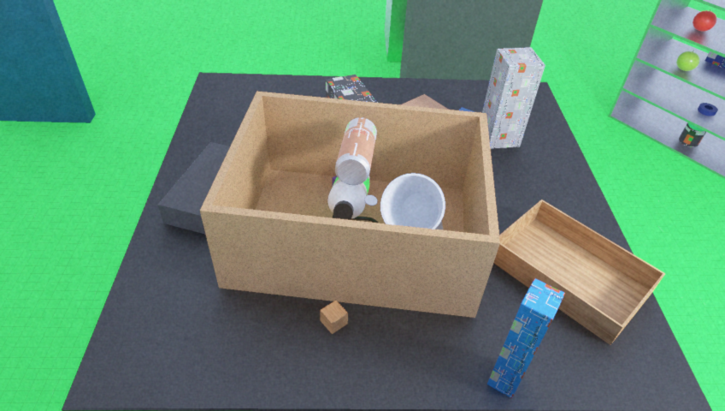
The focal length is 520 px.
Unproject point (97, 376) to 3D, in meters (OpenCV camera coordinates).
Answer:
(-0.359, 0.231, 0.709)

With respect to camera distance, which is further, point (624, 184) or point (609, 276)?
point (624, 184)

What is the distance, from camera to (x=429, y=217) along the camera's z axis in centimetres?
82.1

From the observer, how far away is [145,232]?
89.9 cm

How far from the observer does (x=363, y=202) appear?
2.691 feet

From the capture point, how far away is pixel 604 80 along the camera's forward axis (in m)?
2.599

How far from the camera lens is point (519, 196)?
1.002 meters

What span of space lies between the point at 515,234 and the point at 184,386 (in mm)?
581

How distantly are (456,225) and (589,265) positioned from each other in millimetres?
229

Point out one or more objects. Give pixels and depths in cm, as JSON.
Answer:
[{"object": "can", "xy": [356, 151], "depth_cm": 79.3}, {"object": "box", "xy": [511, 95], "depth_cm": 101.8}, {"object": "bottle", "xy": [348, 199], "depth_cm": 79.3}, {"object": "tray", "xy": [578, 269], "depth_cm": 87.4}]

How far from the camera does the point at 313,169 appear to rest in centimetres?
101.2

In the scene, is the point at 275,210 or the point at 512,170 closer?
the point at 275,210

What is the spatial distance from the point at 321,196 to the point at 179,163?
0.975 ft

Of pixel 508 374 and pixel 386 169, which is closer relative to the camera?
pixel 508 374

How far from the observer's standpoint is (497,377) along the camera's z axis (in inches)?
27.55

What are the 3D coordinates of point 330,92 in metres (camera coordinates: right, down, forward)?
(-0.070, -0.246, 1.139)

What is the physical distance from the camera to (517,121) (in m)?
1.065

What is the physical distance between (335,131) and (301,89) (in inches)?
13.53
